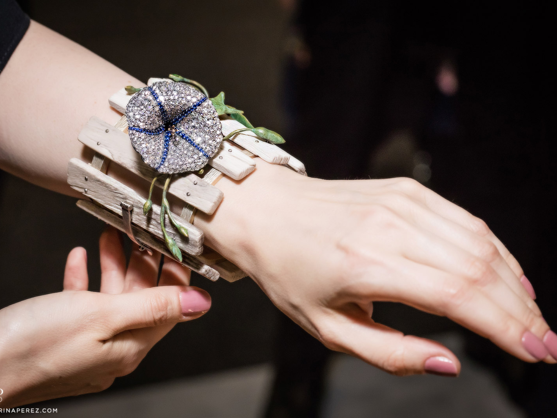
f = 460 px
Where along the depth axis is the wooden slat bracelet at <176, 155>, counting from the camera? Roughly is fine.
21 centimetres

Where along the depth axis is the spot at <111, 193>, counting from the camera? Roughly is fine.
22 centimetres

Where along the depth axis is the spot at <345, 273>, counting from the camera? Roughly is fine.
18 centimetres

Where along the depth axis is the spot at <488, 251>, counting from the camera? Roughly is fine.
19 centimetres

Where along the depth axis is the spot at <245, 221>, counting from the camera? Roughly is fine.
21 centimetres

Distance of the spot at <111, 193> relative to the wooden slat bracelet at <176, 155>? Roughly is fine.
4 centimetres

